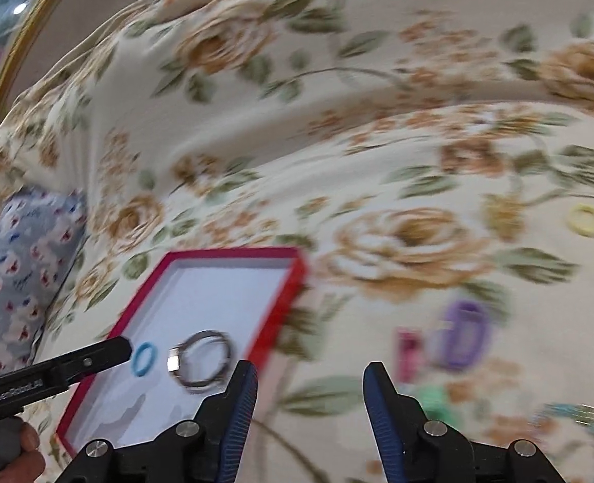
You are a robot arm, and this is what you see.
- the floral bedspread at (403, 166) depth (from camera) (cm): 36
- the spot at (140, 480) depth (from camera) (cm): 6
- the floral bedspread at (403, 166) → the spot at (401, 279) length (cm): 17
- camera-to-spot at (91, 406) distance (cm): 28
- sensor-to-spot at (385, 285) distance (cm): 25
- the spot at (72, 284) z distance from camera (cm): 63
